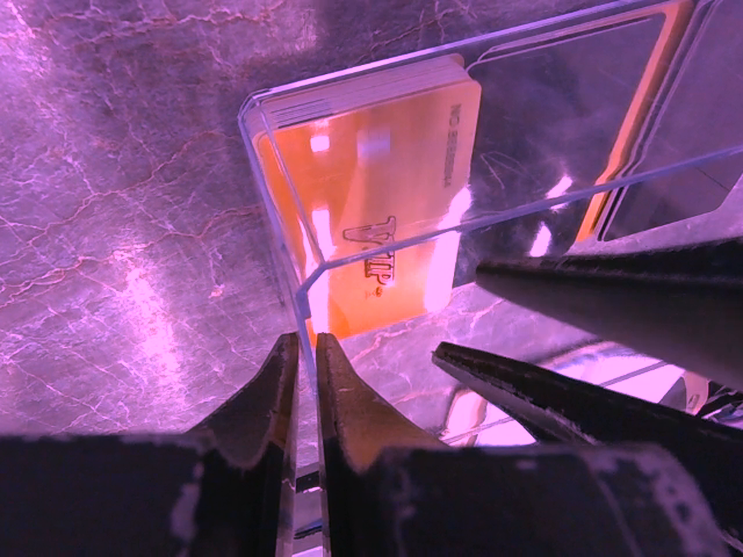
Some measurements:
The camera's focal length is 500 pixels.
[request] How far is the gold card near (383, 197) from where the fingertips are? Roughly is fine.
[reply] 47 millimetres
